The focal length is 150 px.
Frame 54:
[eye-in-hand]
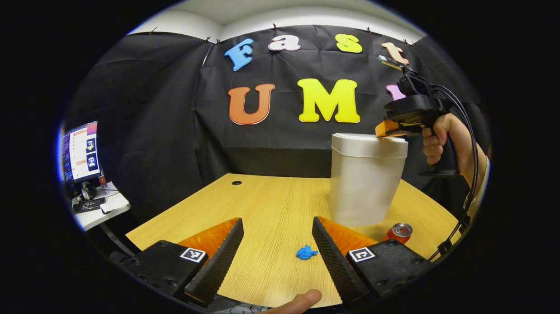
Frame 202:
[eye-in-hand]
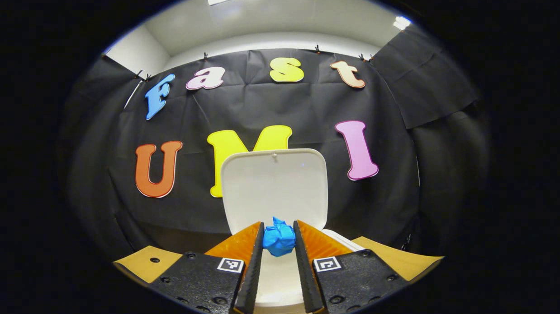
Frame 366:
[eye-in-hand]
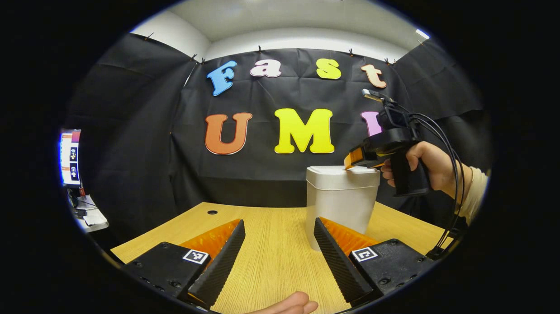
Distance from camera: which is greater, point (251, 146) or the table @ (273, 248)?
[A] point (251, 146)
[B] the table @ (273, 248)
[A]
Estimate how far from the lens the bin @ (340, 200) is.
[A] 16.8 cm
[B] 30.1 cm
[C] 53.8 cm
[B]
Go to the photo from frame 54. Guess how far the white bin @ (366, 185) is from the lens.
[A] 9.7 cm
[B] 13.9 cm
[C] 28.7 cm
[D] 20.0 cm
[C]
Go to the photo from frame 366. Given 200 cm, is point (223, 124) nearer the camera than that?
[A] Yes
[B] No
[A]
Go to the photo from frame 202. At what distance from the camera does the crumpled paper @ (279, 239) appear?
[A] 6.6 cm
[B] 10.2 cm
[B]
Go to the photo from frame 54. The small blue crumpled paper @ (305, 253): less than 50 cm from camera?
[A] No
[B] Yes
[B]
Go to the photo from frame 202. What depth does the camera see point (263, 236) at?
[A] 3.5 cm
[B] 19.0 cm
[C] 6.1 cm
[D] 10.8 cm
[D]
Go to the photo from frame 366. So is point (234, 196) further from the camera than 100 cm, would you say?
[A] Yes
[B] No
[B]
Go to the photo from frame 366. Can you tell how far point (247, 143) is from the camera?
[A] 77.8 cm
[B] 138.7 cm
[A]
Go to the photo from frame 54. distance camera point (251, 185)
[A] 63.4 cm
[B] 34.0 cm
[A]
